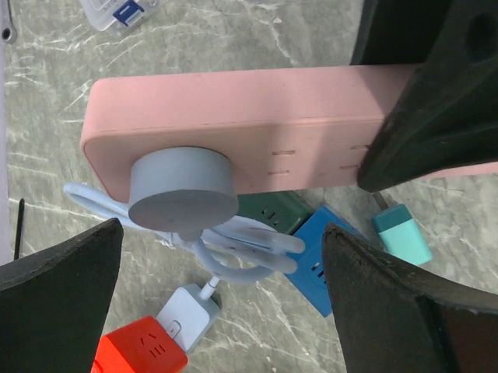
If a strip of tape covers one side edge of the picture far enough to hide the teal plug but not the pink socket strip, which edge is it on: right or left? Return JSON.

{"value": "right"}

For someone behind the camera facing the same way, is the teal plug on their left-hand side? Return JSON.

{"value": "no"}

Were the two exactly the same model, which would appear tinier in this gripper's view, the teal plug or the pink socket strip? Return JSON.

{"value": "the teal plug"}

